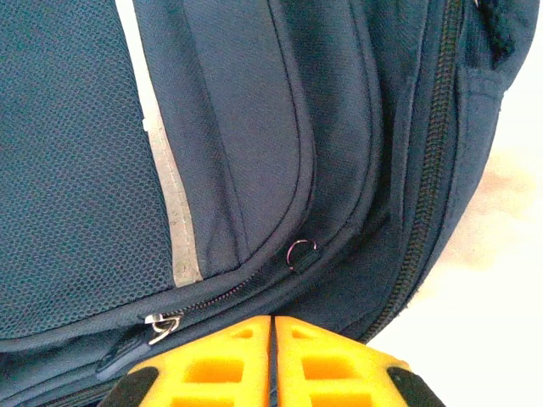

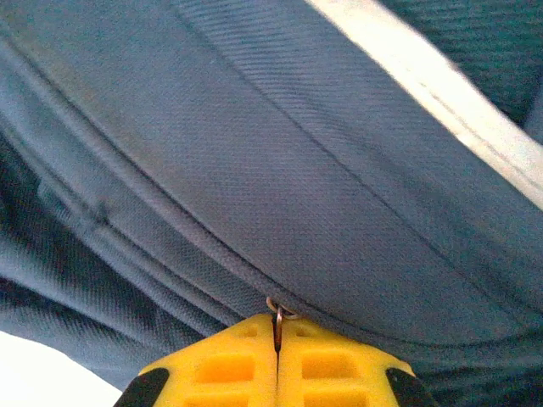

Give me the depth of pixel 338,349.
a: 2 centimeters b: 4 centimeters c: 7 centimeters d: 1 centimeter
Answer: c
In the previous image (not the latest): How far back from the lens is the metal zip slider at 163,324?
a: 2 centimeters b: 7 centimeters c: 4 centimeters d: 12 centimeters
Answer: d
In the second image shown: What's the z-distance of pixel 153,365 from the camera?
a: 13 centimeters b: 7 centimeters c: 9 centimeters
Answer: b
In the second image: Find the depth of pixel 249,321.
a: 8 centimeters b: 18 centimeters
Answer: a
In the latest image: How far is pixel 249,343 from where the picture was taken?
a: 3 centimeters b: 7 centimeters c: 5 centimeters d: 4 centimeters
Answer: b
